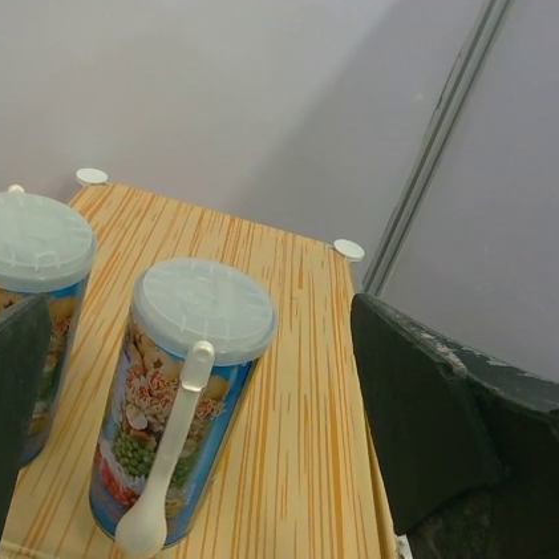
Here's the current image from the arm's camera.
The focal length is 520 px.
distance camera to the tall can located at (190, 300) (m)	0.224
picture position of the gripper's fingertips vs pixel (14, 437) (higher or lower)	higher
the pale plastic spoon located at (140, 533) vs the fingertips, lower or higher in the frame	lower
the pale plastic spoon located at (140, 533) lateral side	left
